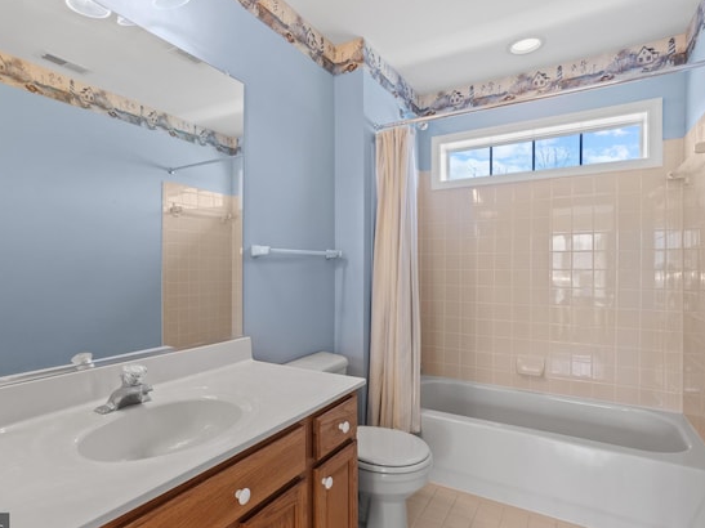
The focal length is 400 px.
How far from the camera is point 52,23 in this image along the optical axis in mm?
1103

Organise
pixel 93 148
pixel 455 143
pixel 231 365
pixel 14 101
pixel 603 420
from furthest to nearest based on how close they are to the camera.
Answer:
pixel 455 143, pixel 603 420, pixel 231 365, pixel 93 148, pixel 14 101

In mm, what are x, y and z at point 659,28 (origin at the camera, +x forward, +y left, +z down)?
(2279, -1677, -1291)

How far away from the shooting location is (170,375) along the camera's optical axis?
4.49ft

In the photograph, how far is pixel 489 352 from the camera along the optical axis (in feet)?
9.26

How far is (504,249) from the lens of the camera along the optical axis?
279 cm

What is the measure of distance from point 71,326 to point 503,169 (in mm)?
2717

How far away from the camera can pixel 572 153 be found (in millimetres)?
2676

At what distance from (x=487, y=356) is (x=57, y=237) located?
102 inches

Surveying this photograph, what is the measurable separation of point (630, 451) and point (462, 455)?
778mm

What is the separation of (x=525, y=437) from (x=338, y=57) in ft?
7.72

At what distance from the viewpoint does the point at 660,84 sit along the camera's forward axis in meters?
2.42

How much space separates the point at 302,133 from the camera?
6.95ft

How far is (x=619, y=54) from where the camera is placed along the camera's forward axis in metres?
2.51

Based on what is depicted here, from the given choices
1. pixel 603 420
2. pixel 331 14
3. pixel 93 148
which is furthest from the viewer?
pixel 603 420

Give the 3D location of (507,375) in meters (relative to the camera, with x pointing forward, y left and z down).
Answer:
(2.77, -1.05, 0.76)

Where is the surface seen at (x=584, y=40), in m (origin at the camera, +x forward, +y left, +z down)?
(2.37, -1.33, -1.29)

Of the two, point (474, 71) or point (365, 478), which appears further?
point (474, 71)

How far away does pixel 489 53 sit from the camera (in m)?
2.49

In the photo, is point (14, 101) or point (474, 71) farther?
point (474, 71)

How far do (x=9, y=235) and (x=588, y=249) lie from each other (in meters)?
2.82

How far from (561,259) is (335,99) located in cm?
174

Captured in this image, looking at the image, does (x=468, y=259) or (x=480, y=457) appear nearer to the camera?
(x=480, y=457)
